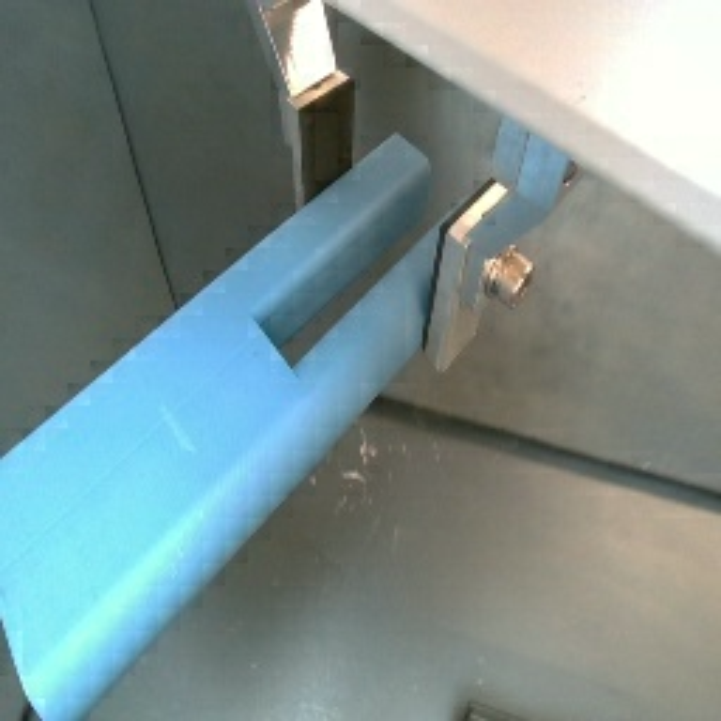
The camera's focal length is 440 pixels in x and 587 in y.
Q: Tell me the distance from the viewpoint to the surface at (483, 215). Measure in meters.
A: 0.118 metres
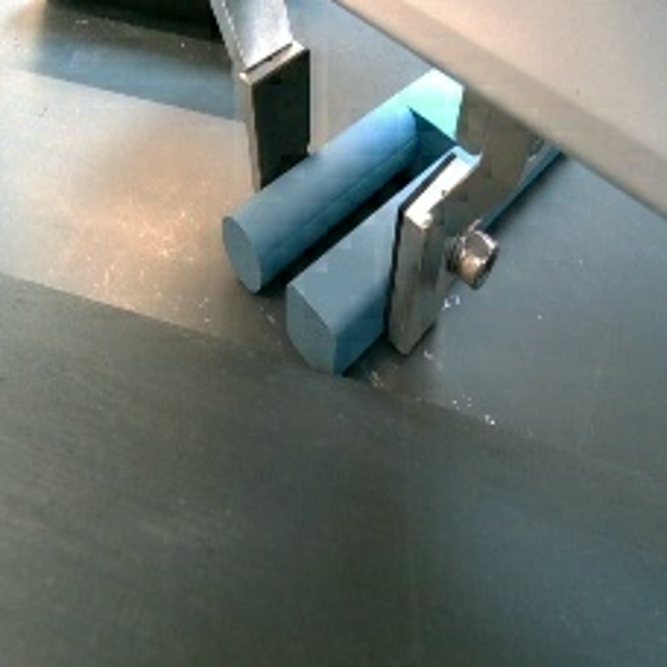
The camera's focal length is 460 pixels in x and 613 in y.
Q: Tell me the distance from the viewpoint to the surface at (106, 358). Measure in meters.
A: 0.091 metres
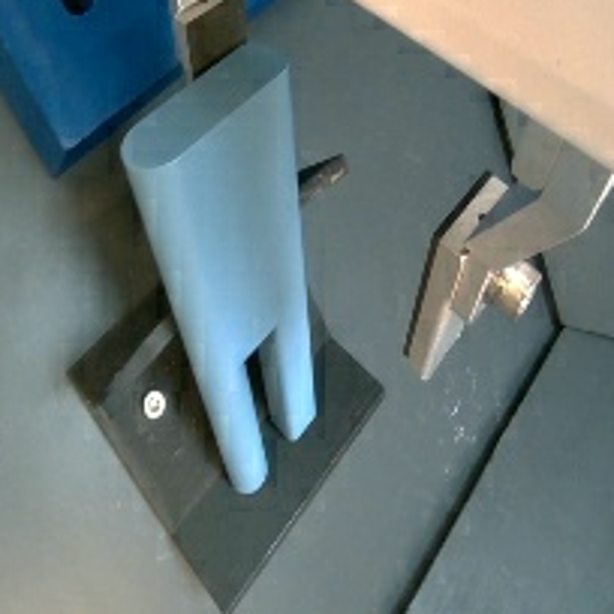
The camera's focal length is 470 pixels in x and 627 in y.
Q: Tell me the distance from the viewpoint to the surface at (31, 386). Measure in meters.
A: 0.196 metres
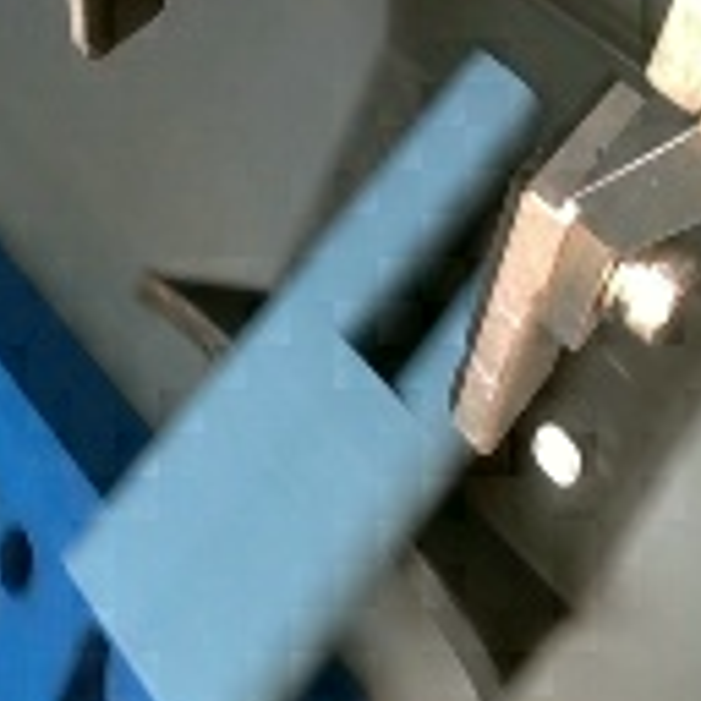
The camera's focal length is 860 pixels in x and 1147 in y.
Q: Tell me the distance from the viewpoint to the surface at (123, 479). Measure in meters.
A: 0.277 metres
